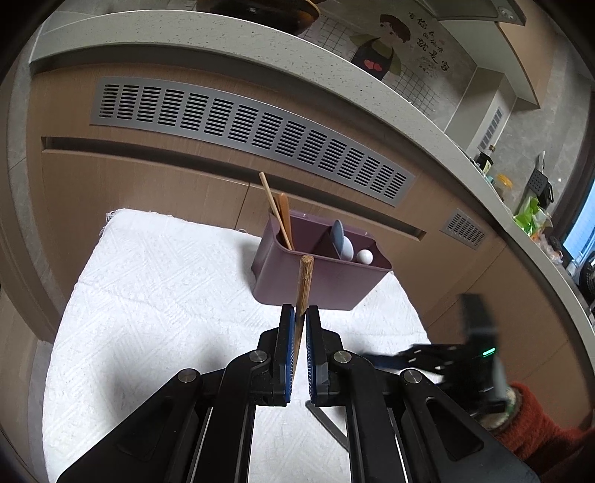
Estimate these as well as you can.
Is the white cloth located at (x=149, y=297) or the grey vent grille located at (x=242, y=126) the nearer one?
the white cloth
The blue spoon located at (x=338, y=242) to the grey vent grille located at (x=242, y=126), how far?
21.9 cm
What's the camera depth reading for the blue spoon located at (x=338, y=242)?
32.0 cm
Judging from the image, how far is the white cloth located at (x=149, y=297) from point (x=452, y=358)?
36.7 cm
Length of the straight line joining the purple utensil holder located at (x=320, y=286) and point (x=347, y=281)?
3.9 cm
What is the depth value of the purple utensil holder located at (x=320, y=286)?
31.0 cm
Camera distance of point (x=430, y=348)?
23.1 cm
